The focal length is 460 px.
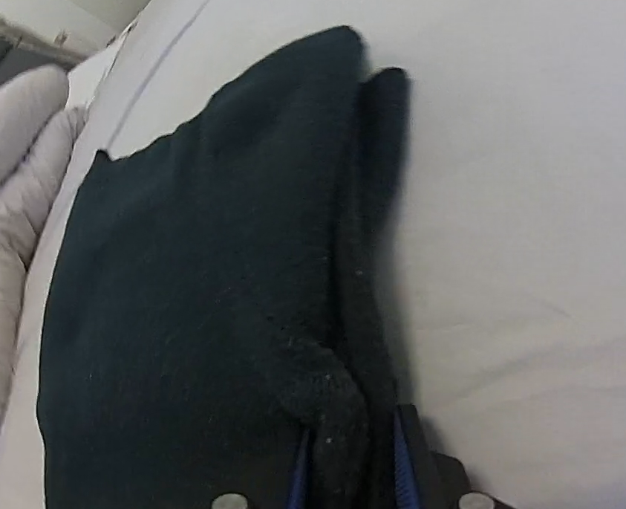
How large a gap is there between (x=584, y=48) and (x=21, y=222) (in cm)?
88.7

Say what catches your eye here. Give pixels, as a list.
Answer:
- garment [203, 322]

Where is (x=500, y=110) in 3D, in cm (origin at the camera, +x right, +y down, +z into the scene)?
(6.0, -4.8, 13.5)

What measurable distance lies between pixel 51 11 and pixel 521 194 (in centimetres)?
266.7

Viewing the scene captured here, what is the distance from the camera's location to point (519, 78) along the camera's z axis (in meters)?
0.14

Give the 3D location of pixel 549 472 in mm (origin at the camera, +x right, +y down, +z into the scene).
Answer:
(51, 46, 81)

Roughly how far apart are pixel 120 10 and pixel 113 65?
4.745ft

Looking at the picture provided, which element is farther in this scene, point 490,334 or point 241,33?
point 241,33

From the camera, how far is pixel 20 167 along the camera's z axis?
79.2 cm

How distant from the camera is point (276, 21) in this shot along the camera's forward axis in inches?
12.90

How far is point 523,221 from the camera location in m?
0.11

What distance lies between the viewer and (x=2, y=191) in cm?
73.8

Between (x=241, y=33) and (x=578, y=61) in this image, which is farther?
(x=241, y=33)

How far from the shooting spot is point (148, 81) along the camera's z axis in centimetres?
59.3

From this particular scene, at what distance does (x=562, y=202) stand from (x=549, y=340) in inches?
1.50

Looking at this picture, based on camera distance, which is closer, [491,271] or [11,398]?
[491,271]

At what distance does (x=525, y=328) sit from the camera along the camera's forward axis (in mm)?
100

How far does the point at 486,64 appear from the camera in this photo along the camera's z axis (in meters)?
0.15
